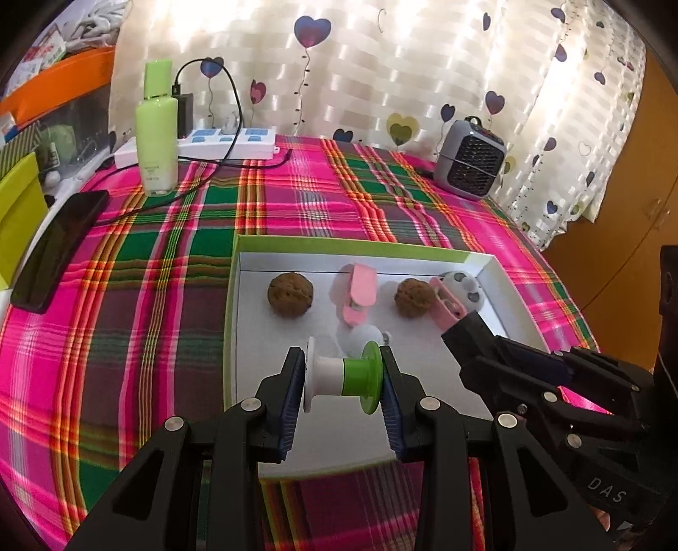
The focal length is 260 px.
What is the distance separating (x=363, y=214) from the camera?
0.903 ft

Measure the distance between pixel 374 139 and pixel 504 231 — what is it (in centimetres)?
32.4

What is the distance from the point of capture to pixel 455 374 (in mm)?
175

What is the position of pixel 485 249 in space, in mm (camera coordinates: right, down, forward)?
(196, -52, 308)

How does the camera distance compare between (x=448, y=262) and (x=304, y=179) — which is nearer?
(x=448, y=262)

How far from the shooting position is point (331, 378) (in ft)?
0.331

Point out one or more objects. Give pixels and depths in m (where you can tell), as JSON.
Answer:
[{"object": "white power strip", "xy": [224, 144], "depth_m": 0.287}, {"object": "small spool", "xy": [339, 378], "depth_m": 0.102}, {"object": "green bottle", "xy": [156, 127], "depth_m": 0.171}, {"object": "grey heater", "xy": [473, 159], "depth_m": 0.347}, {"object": "black phone", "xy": [59, 250]}]

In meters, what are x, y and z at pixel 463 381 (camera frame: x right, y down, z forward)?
(0.064, 0.048, 0.118)

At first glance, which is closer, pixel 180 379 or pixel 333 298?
pixel 180 379

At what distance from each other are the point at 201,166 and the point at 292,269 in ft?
0.722

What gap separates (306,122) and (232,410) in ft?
1.637

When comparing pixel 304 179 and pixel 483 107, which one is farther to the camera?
pixel 483 107

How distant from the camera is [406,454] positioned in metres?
0.065

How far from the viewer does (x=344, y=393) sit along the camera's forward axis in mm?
103

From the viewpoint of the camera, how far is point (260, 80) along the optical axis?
0.342m

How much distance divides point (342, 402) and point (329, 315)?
0.062 metres

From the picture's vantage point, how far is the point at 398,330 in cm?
18.9

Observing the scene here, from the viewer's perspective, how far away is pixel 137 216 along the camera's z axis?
0.657 ft
